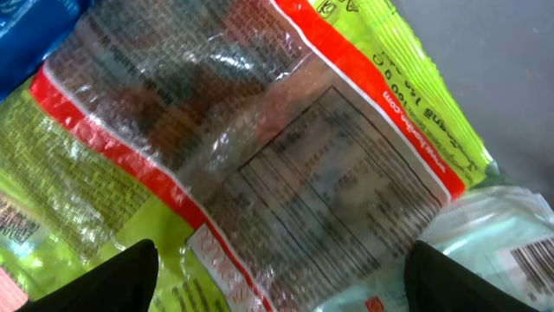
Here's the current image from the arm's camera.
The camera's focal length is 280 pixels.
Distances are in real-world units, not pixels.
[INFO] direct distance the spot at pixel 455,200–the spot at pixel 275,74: 7.4 centimeters
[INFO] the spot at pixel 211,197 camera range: 10.0 centimeters
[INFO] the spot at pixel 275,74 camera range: 9.5 centimeters
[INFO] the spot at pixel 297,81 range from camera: 9.3 centimeters
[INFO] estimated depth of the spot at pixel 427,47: 10.8 centimeters
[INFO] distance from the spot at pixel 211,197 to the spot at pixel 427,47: 9.9 centimeters
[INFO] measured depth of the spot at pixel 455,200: 9.3 centimeters
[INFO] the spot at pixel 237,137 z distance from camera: 9.5 centimeters
